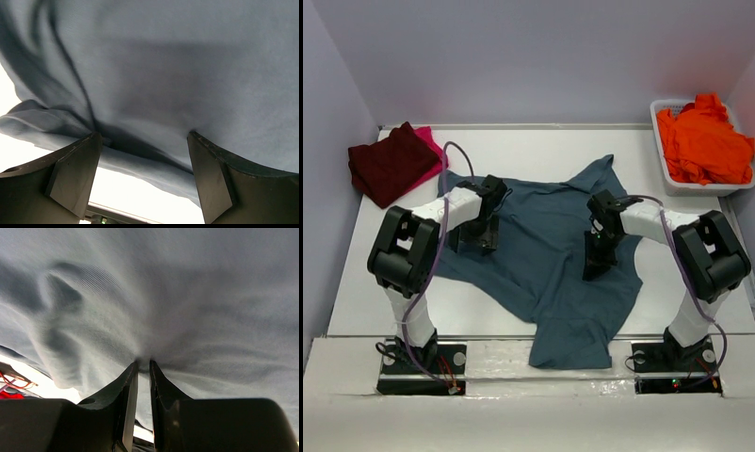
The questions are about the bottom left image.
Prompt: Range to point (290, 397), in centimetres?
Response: 13.1 centimetres

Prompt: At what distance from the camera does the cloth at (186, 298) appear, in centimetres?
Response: 9.6 centimetres

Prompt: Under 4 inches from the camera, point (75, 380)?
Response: No

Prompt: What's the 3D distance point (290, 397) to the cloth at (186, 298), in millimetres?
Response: 109 millimetres

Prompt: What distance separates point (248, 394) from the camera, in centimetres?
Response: 14.4 centimetres

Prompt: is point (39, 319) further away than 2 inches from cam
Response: Yes

